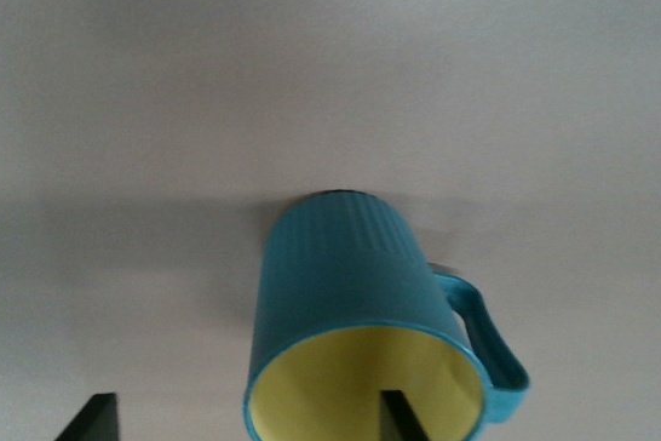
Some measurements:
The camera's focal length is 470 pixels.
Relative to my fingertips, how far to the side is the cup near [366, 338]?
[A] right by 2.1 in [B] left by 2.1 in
A
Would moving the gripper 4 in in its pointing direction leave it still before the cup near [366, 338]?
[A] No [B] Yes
A
